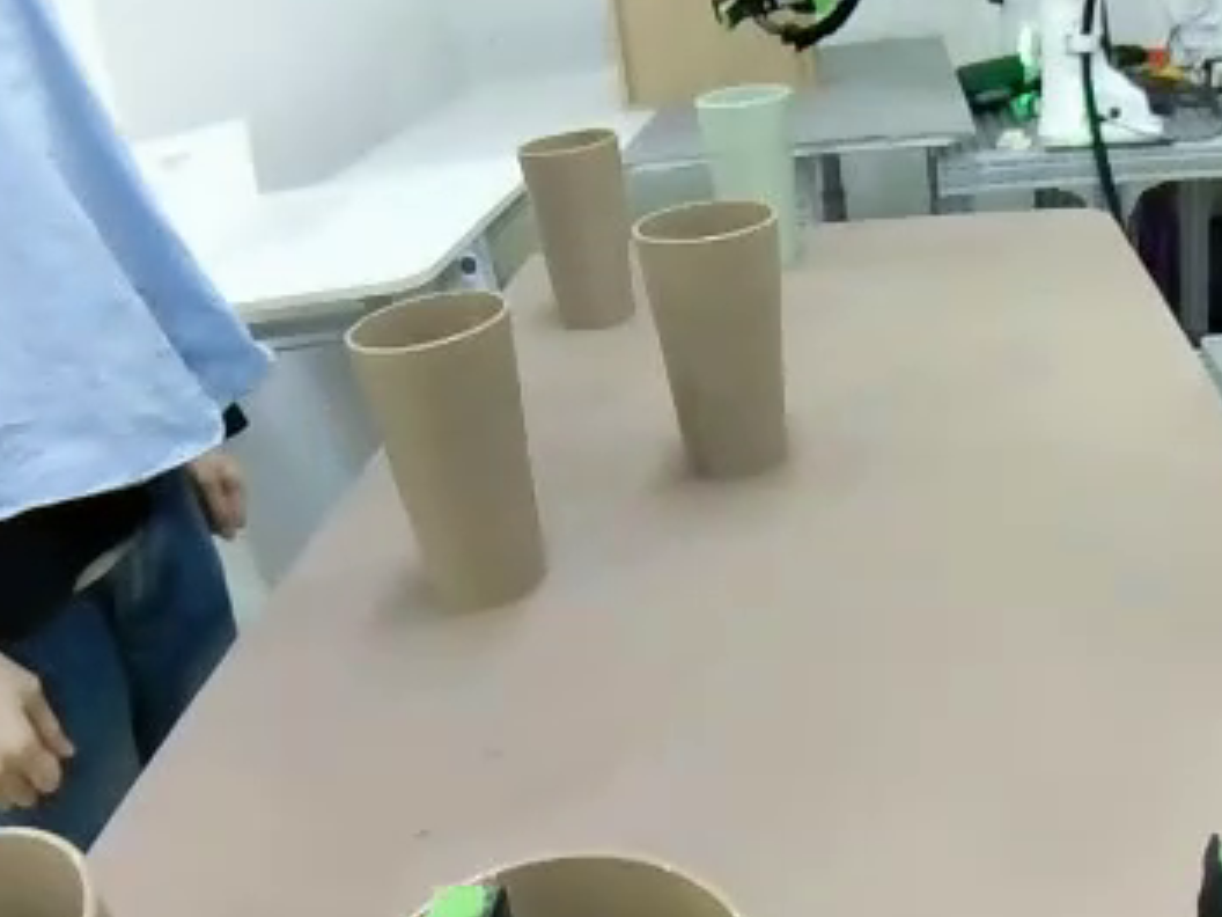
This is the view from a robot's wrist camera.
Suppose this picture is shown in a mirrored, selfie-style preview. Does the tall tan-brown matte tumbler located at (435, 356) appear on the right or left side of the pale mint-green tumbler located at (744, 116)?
right

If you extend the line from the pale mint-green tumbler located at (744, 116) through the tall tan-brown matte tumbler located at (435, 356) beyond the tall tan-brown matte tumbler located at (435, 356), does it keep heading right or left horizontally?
left

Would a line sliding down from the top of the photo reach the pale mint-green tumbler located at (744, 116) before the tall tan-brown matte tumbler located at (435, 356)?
yes

